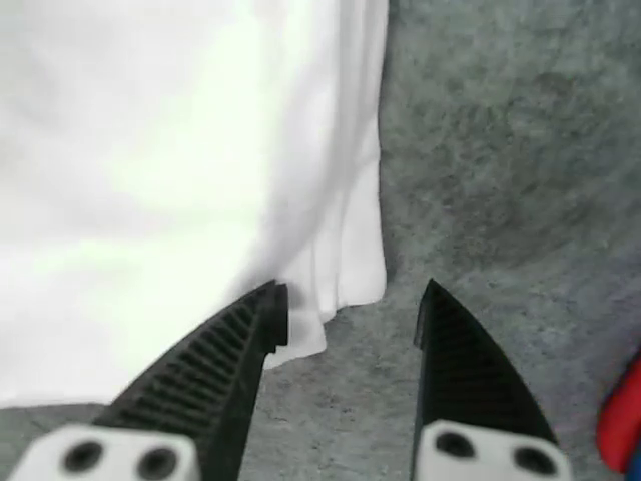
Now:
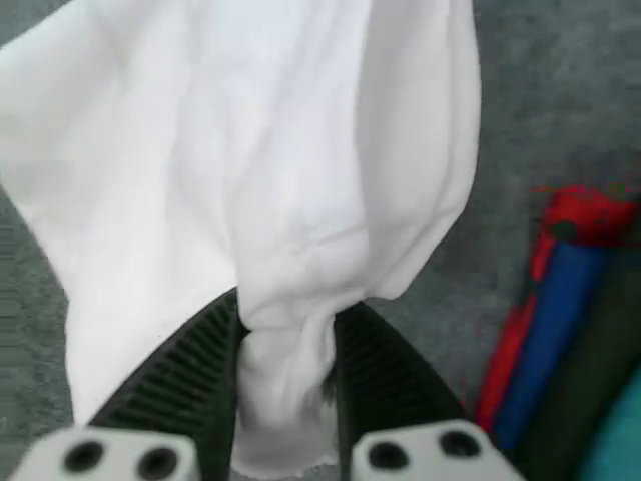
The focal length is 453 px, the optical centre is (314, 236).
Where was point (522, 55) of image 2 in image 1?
out of view
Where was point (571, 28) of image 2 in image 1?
out of view
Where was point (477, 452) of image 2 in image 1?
on the gripper
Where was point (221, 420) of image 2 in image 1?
on the gripper
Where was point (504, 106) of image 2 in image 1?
out of view
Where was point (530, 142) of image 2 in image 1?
out of view
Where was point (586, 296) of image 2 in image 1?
out of view
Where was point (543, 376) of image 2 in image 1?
out of view
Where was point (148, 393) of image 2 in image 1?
on the gripper
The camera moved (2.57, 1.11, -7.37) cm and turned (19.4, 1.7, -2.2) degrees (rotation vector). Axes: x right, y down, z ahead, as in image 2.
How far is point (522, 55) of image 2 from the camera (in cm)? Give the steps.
Same point in image 1: out of view, so can't triangulate
Depth by eye ≈ 17.0 cm
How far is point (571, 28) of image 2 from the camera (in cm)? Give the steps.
Same point in image 1: out of view, so can't triangulate
Depth by eye ≈ 16.7 cm
